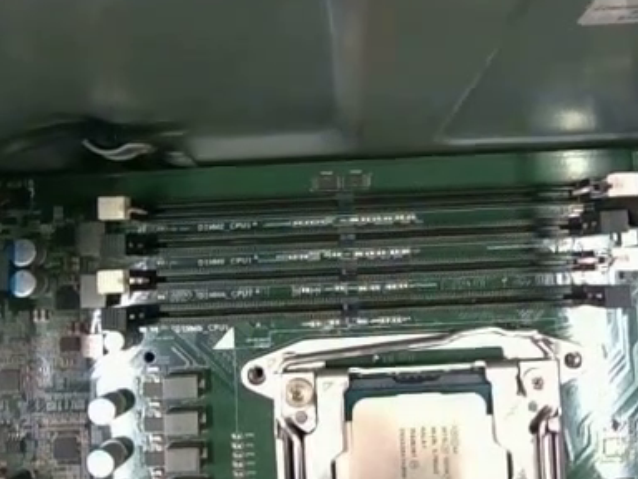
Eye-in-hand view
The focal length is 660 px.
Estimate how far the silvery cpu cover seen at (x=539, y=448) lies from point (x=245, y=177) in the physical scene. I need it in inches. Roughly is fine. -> approx. 5 inches
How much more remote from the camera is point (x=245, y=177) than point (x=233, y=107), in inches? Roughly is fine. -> approx. 2 inches
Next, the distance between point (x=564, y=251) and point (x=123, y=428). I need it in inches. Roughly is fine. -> approx. 6 inches
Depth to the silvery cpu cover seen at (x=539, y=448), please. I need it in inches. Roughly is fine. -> approx. 7 inches
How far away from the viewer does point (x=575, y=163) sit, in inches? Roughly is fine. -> approx. 8 inches
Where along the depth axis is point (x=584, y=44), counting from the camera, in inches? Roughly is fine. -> approx. 4 inches
